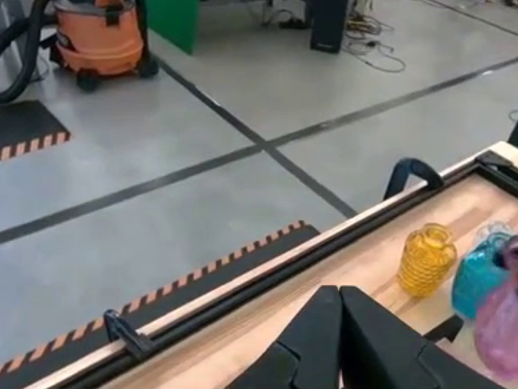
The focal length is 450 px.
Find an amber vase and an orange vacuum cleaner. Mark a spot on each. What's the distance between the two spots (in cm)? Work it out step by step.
Amber vase: pixel (430, 249), depth ≈ 60.6 cm
Orange vacuum cleaner: pixel (97, 44), depth ≈ 264.6 cm
Offset across the image ≈ 178.0 cm
Depth offset = 264.6 - 60.6 = 204.0 cm
Distance = √(offset across the image² + depth offset²) = √(178.0² + 204.0²) = 270.7 cm
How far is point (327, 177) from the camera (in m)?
2.375
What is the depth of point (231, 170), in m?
2.308
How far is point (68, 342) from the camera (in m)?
1.460
